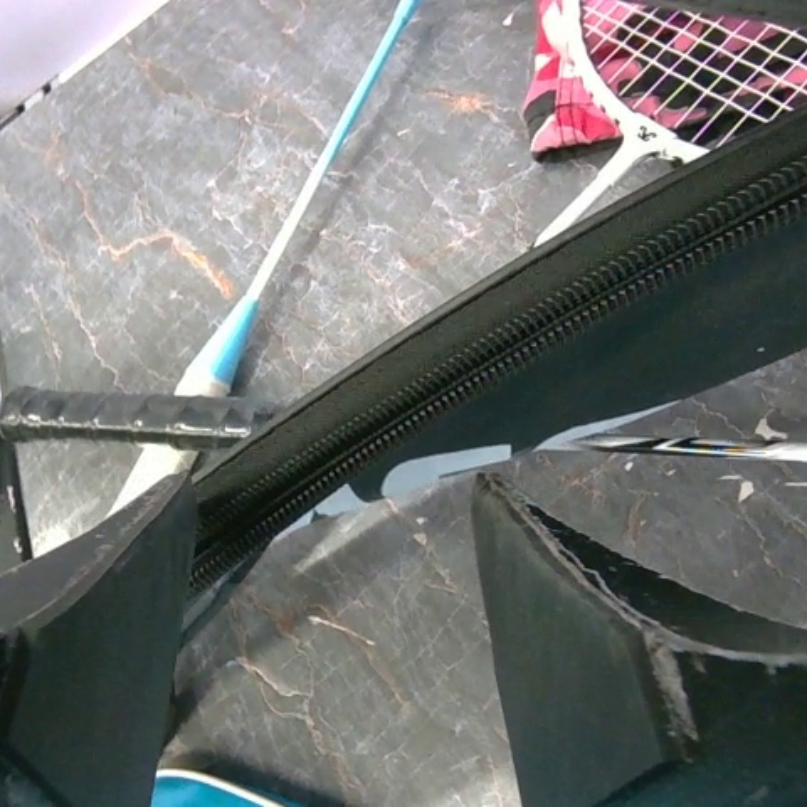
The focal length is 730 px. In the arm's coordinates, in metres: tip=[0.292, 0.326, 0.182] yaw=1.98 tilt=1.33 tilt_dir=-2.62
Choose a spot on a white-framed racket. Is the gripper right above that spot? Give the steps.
White-framed racket: pixel (698, 76)
Spot straight below the gripper: (333, 487)
Gap right in the picture ≈ 0.113 m
Gap up in the picture ≈ 0.219 m
Picture right, in the arm's axes = (cos(yaw), sin(yaw)) = (cos(1.98), sin(1.98)) = (-0.398, 0.917)
Picture up, in the arm's axes = (-sin(yaw), cos(yaw)) = (-0.917, -0.398)
Move = gap right × picture right + gap up × picture up = 0.113 × (-0.398, 0.917) + 0.219 × (-0.917, -0.398) = (-0.246, 0.016) m
Goal = tip + move = (0.292, 0.326) + (-0.246, 0.016) = (0.046, 0.342) m
Length of the move = √((-0.246)² + 0.016²) = 0.247 m
Lined up (within 0.02 m)? 0.247 ≥ 0.02, so no
